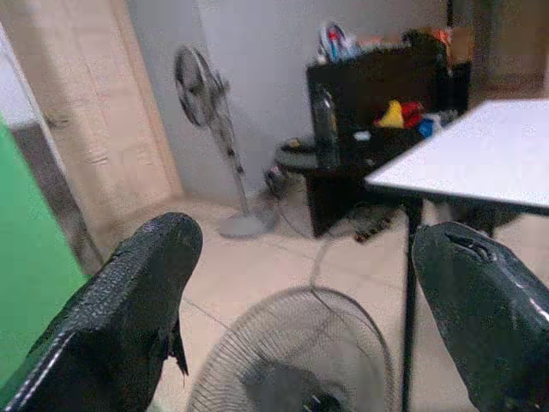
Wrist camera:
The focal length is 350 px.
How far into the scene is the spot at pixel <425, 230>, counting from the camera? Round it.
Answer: 4 inches.
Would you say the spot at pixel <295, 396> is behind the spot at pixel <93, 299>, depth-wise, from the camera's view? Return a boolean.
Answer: True
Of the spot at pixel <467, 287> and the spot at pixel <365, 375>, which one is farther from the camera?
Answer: The spot at pixel <365, 375>.
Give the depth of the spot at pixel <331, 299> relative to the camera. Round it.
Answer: 26 inches.
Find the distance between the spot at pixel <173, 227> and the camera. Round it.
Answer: 3 inches.
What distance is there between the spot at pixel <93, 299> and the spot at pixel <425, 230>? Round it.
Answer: 3 inches.
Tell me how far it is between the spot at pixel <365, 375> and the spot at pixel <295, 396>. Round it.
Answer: 5 inches.
